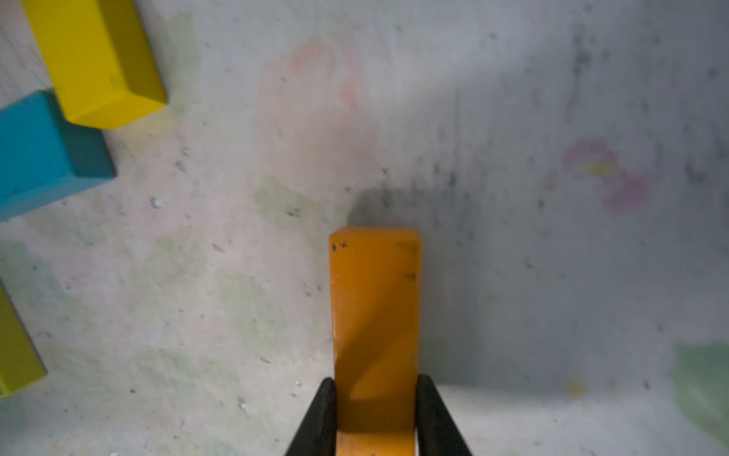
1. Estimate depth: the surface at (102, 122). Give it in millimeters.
around 103 mm
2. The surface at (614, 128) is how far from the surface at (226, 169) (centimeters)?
around 13.2 cm
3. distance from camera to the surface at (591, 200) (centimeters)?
around 8.2 cm
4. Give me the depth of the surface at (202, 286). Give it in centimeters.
around 11.4 cm
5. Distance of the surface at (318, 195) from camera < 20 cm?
yes
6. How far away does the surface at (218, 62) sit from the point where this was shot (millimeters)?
around 99 mm
